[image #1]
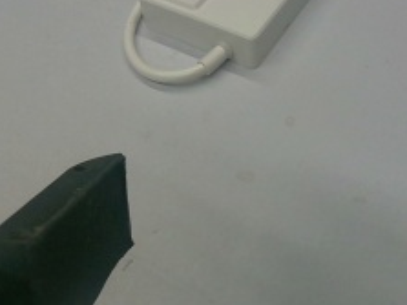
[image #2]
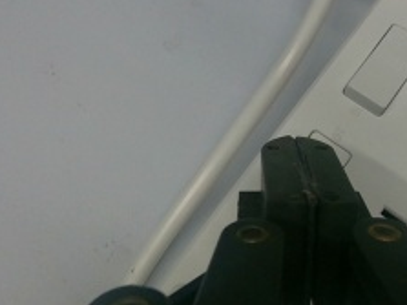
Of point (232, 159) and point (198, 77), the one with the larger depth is point (198, 77).
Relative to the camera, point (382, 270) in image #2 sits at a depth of sixty millimetres.
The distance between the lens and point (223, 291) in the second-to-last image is one hundred seventy-five millimetres.
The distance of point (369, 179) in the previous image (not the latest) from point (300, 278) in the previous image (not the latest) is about sixty-three millimetres.
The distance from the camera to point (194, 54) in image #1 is two hundred fifty-four millimetres.
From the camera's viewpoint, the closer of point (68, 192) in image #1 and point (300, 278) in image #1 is point (68, 192) in image #1.
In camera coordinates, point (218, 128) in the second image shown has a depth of one hundred forty-nine millimetres.
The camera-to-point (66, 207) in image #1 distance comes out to seventy-six millimetres.
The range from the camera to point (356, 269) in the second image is sixty-seven millimetres.
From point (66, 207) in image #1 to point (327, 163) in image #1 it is one hundred fifty-five millimetres.
